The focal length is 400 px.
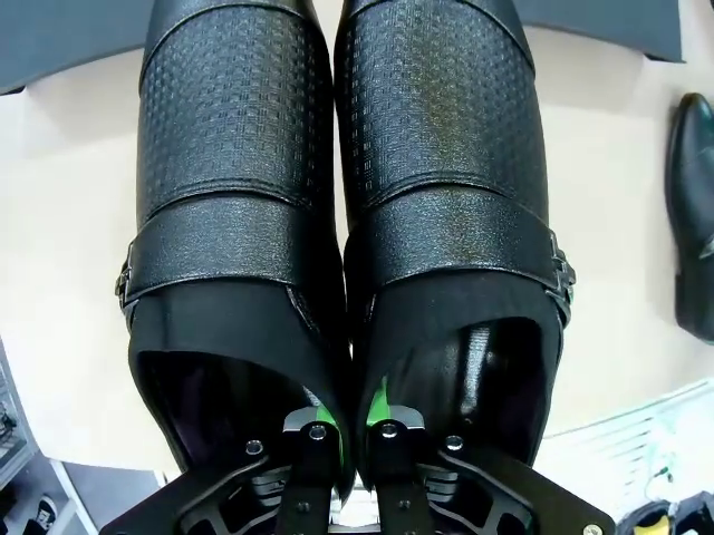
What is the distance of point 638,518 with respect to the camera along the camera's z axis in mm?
575

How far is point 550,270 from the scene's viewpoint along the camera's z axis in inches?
4.20

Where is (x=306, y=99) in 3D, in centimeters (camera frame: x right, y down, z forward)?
(-1.6, -5.6, 12.1)

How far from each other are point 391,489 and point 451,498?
0.079ft

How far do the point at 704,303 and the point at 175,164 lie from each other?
459 millimetres

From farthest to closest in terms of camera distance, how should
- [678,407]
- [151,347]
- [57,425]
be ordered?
[678,407]
[57,425]
[151,347]

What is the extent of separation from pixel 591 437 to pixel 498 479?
0.617 meters

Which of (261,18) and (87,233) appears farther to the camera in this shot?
(87,233)

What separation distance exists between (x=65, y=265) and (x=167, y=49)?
277 millimetres

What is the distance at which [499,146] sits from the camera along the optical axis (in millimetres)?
112

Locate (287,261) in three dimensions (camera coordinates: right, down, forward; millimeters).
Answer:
(-18, -3, 105)

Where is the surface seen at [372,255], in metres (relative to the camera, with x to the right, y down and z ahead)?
(0.004, -0.005, 0.112)

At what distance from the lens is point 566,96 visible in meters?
0.312

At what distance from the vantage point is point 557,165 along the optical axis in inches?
12.70

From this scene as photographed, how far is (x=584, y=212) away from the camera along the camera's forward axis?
332 mm

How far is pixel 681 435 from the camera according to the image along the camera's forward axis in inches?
20.58

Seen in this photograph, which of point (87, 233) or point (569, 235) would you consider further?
point (569, 235)

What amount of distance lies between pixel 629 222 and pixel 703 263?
0.308ft

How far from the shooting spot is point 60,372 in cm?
31.2

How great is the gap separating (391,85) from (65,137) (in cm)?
31.9

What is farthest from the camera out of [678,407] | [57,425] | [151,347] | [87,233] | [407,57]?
[678,407]

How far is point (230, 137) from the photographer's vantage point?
4.26 inches
